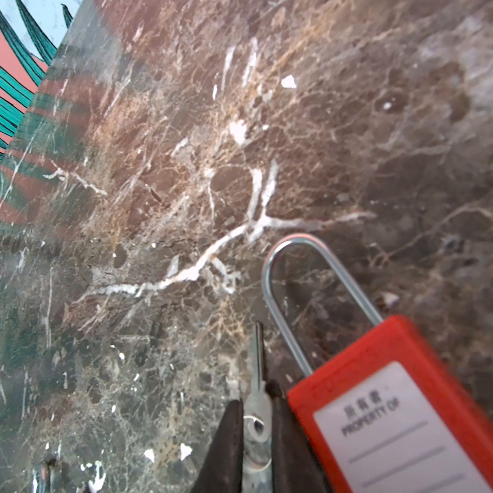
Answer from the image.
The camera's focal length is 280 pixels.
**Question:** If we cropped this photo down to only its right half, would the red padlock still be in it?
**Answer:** yes

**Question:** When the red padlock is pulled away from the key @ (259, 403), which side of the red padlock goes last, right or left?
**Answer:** left

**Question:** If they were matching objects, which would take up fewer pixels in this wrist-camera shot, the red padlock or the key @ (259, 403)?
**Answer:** the key

